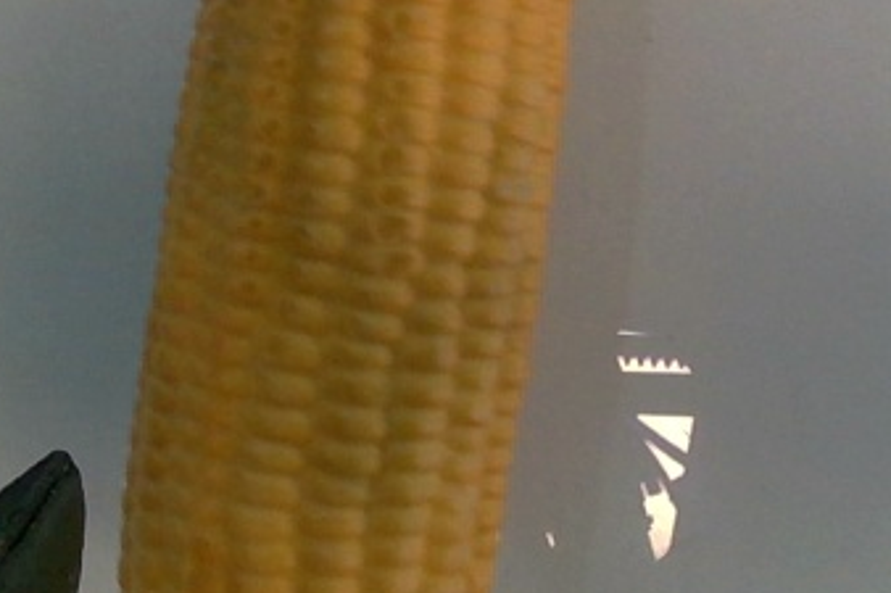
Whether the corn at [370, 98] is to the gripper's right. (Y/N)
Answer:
N.
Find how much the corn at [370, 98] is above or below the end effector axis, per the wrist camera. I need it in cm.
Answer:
up by 3
